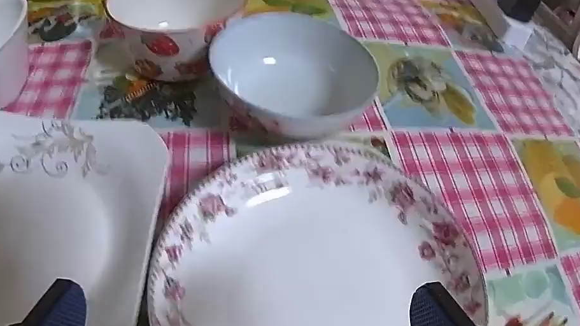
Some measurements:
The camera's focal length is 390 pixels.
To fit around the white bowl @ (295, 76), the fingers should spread 116 millimeters.
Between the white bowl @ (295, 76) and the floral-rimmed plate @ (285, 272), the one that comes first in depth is the floral-rimmed plate.
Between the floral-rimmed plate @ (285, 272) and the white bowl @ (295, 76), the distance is 153 millimeters.
